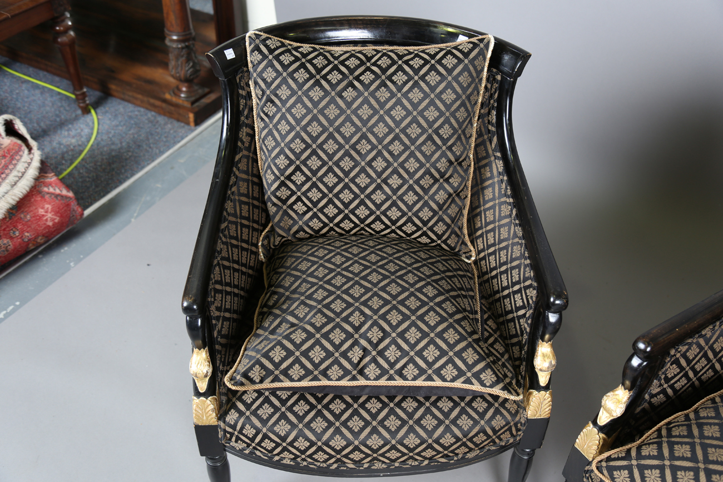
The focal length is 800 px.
Query: The loose back cushion at (368, 138) less wide than 2 feet? Reply YES or NO.
Result: YES.
Query: Please compare the gilded wood ornament at (200, 368) and the loose back cushion at (368, 138) and say which is nearer to the camera.
Result: gilded wood ornament
